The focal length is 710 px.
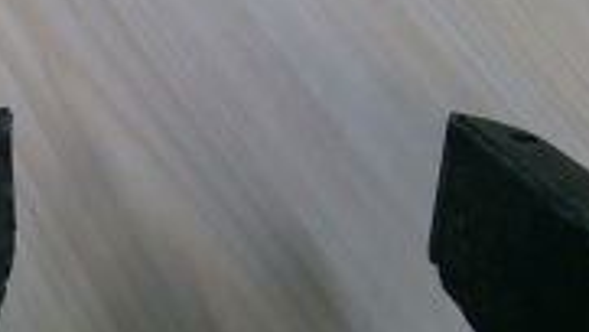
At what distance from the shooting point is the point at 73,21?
5.41 inches

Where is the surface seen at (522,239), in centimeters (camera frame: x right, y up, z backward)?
(2.4, -0.8, -8.5)

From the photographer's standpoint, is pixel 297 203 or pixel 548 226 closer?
pixel 548 226

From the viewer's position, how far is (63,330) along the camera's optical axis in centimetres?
12.4

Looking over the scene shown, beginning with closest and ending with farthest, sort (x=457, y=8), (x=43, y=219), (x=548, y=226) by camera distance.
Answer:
1. (x=548, y=226)
2. (x=43, y=219)
3. (x=457, y=8)

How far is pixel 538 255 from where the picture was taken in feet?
0.27

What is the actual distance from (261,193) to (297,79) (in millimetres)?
25

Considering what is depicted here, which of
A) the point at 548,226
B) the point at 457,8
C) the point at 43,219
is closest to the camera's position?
the point at 548,226

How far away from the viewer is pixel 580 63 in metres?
0.16

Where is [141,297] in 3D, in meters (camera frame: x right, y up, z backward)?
(-0.028, -0.024, -0.128)

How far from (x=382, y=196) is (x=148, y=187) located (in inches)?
1.77

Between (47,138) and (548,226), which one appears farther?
(47,138)

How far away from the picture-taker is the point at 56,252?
127 mm

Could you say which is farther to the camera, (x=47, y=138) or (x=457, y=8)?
(x=457, y=8)

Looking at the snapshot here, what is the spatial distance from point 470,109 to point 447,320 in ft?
0.14

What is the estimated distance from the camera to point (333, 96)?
146 mm

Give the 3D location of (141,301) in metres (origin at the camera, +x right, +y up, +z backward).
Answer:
(-0.028, -0.025, -0.128)

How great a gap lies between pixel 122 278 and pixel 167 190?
18mm

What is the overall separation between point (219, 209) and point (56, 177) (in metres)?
0.03

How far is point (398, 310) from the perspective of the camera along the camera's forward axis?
0.14 meters

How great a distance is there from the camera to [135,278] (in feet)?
0.42

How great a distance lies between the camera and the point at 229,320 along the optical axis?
131 mm

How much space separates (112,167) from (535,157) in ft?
0.25
